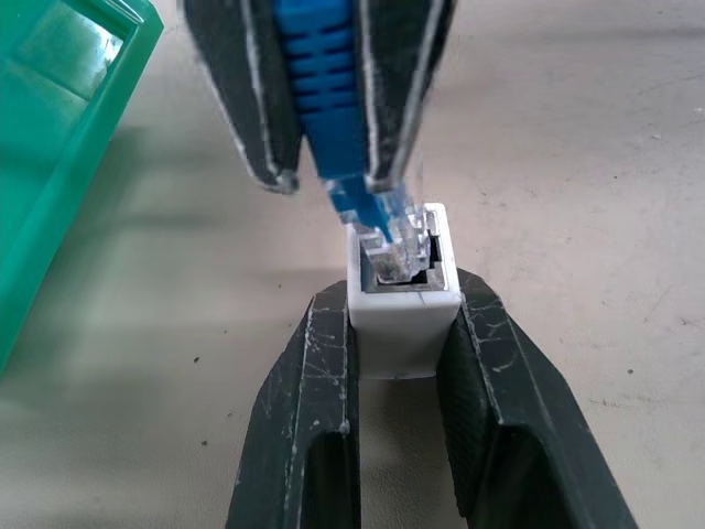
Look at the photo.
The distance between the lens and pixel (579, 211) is 4.2 inches.
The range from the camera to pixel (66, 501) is 3.2 inches.
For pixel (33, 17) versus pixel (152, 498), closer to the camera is pixel (152, 498).
